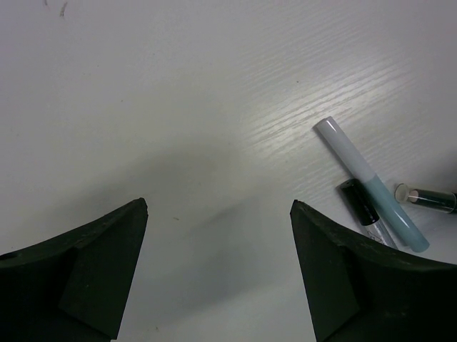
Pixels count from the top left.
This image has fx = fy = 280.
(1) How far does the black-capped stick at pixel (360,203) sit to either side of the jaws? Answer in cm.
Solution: From here, 10.3 centimeters right.
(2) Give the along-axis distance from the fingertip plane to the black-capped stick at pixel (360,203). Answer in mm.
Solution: Still 33 millimeters.
